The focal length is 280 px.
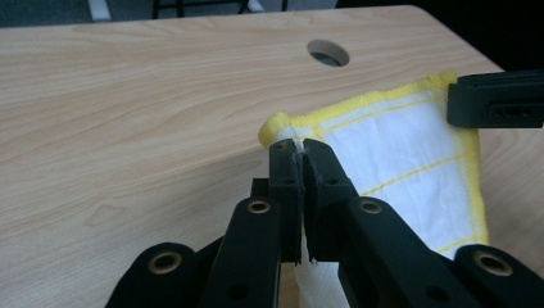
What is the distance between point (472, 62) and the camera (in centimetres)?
37.4

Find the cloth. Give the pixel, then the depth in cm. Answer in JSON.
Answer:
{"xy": [399, 146], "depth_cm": 14.0}

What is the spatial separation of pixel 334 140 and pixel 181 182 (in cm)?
10.3

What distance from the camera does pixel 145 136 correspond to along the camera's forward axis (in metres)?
0.195

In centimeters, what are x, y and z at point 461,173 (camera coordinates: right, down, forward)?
(10.5, 1.1, 15.3)

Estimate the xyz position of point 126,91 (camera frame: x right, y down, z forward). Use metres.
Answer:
(-0.113, -0.049, 0.215)

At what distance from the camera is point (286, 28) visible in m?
0.320

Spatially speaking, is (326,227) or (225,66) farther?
(225,66)

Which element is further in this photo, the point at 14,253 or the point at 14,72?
the point at 14,72

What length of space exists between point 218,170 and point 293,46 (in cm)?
17.9

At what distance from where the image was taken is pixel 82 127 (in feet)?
0.617

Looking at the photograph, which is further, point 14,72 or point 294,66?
point 294,66

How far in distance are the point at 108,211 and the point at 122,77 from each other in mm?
116

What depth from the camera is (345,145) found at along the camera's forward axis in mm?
133

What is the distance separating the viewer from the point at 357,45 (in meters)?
0.332

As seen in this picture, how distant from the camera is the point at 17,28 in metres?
0.221

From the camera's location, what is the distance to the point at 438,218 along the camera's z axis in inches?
5.61

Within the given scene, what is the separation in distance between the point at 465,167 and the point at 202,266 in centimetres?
15.6
